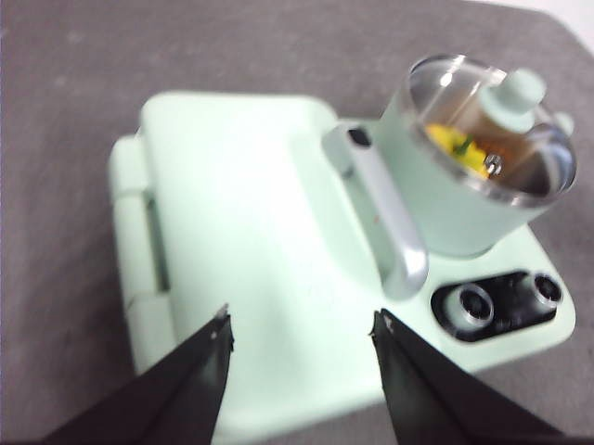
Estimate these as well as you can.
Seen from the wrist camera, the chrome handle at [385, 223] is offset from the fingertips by 0.053 m right.
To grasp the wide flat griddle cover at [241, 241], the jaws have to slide left.
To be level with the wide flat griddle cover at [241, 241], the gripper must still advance 0.148 m.
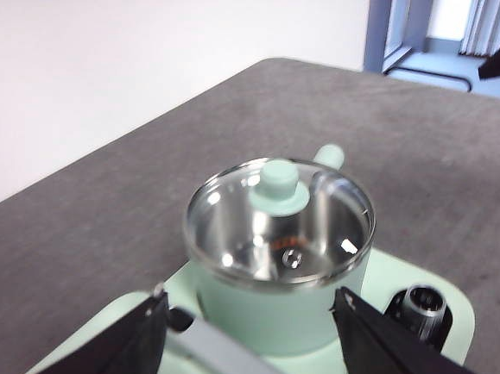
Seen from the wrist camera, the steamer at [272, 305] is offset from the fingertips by 0.013 m right.
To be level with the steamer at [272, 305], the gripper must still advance 0.135 m.
